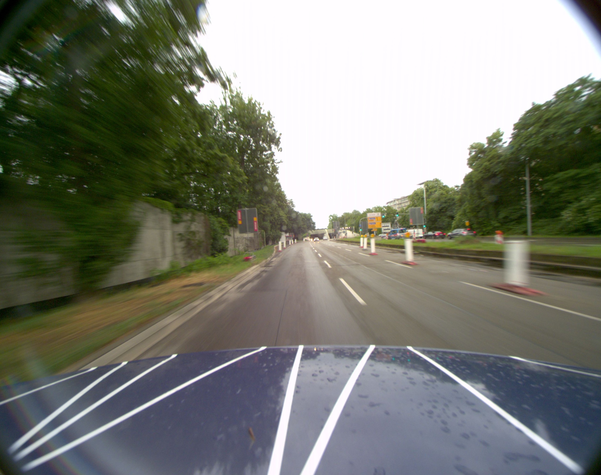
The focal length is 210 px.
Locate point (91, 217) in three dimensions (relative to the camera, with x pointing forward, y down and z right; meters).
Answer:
(5.26, -0.56, -5.24)

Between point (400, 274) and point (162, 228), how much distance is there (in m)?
12.0

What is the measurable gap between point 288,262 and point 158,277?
298 inches

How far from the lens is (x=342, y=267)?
11.4 meters

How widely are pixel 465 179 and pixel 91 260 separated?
45.9 meters

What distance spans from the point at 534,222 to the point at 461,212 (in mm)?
10791

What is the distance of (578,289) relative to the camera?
19.5ft

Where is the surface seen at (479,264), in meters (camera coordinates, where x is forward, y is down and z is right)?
(10.62, 1.25, 8.94)

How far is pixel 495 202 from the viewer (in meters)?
35.3

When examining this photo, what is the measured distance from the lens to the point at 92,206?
5.45m

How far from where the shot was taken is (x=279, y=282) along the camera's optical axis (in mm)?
8255

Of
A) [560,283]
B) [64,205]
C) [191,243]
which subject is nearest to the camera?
[64,205]

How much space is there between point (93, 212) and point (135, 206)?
2.98 feet

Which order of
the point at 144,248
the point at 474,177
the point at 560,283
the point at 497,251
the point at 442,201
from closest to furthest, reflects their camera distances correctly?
the point at 560,283 < the point at 144,248 < the point at 497,251 < the point at 474,177 < the point at 442,201

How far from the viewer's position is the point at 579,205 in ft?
69.8

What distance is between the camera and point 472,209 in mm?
35684

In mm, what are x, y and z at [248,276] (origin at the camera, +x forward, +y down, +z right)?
(9324, 1623, -2339)

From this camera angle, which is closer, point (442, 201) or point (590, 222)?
point (590, 222)

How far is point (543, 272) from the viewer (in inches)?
306

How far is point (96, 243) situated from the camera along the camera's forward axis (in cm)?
494

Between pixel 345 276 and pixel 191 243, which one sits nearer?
pixel 345 276

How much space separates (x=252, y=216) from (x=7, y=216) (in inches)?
375

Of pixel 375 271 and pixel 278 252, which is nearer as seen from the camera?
pixel 375 271
